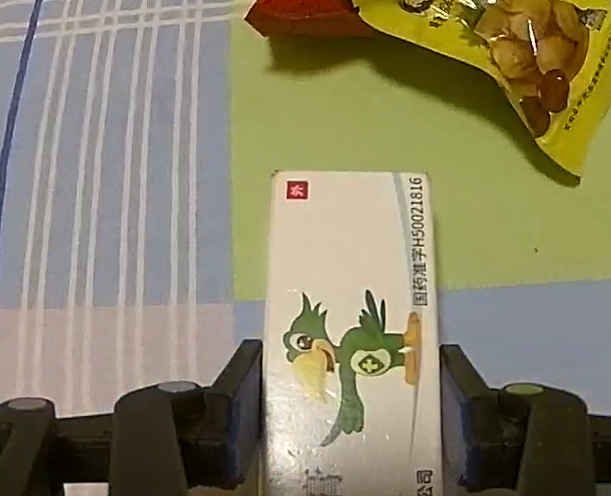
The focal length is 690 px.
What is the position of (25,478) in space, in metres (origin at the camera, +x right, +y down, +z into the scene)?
(-0.035, 0.029, 0.076)

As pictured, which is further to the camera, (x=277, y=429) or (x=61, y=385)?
(x=61, y=385)

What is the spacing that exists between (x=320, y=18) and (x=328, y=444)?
0.385ft

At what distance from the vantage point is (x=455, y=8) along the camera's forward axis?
199 millimetres

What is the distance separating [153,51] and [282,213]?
90mm

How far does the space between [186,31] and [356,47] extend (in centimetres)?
5.7

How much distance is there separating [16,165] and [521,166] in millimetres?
154

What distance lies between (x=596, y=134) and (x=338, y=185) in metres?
0.093

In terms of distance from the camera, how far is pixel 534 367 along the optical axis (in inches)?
6.84

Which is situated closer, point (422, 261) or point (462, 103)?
point (422, 261)

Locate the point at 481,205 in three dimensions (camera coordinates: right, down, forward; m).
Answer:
(0.050, -0.012, 0.191)

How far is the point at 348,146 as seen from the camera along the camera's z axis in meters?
0.200

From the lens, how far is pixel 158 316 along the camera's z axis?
183 mm

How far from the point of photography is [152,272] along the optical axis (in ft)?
0.615

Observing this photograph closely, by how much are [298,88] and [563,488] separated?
0.523 ft

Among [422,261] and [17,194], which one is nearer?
[422,261]

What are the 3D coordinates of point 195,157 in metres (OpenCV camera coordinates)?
(-0.033, -0.026, 0.200)

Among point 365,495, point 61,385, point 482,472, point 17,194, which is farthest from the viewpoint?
point 17,194

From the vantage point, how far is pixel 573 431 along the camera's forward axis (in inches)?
3.46

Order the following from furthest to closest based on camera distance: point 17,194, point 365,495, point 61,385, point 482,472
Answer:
point 17,194 → point 61,385 → point 365,495 → point 482,472

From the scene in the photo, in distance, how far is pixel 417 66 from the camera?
0.685 feet

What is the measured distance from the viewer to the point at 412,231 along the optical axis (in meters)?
0.156

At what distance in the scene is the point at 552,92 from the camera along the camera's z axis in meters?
0.193
